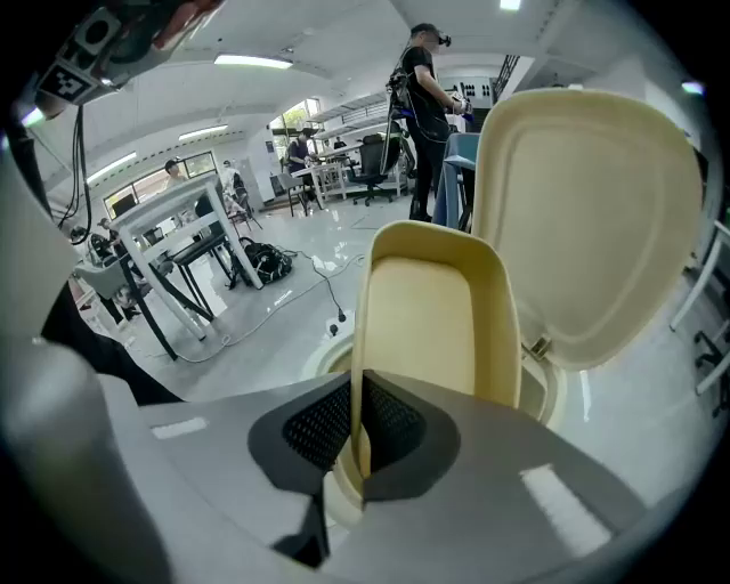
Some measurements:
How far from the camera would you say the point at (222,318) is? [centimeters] 93.1 centimeters
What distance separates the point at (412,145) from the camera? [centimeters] 247.0 centimeters
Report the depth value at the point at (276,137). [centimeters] 489.6 centimeters
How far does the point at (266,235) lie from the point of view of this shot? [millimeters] 2313 millimeters
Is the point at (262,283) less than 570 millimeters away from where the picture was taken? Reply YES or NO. NO
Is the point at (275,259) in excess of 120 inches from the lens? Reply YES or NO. NO
